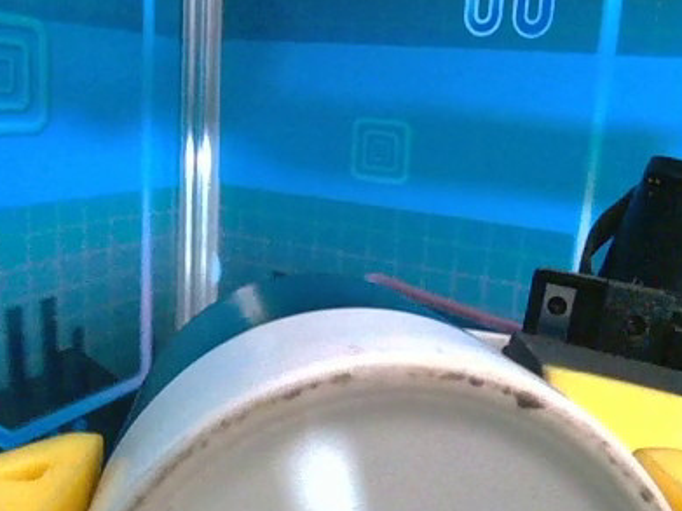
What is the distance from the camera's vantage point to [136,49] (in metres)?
0.806

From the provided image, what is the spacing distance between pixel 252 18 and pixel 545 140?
1.299 feet

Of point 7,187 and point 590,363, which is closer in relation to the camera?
point 590,363

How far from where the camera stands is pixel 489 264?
2.523ft

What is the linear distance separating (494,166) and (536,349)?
1.973 feet

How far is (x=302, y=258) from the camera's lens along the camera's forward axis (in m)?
0.882

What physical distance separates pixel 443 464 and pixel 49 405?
0.809 metres

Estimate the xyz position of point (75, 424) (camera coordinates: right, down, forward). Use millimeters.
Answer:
(-315, 201, 823)

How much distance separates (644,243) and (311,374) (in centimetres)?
22.1

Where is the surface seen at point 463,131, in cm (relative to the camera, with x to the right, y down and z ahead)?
(13.7, -13.9, 75.2)

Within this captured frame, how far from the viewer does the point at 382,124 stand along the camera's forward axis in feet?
2.607

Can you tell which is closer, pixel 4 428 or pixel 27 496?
pixel 27 496

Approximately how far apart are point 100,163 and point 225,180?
0.175 m

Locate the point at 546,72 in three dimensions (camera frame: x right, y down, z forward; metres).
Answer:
(0.216, -0.192, 0.698)

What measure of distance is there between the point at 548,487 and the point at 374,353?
22mm

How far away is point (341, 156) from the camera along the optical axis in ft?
2.718

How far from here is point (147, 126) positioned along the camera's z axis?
845mm

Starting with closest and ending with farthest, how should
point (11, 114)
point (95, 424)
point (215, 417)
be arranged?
point (215, 417), point (11, 114), point (95, 424)

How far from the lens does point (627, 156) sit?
678 mm

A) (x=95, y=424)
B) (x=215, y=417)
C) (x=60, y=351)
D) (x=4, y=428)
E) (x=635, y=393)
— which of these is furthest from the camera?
(x=95, y=424)

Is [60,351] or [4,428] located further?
[60,351]

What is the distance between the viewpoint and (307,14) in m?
0.811

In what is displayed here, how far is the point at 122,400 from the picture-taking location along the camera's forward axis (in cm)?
88.7
